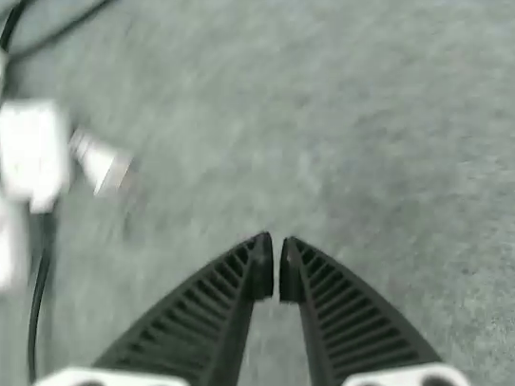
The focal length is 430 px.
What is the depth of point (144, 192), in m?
0.262
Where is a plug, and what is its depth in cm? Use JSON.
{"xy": [105, 163], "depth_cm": 24.5}
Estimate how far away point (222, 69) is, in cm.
29.1
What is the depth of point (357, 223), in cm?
27.8
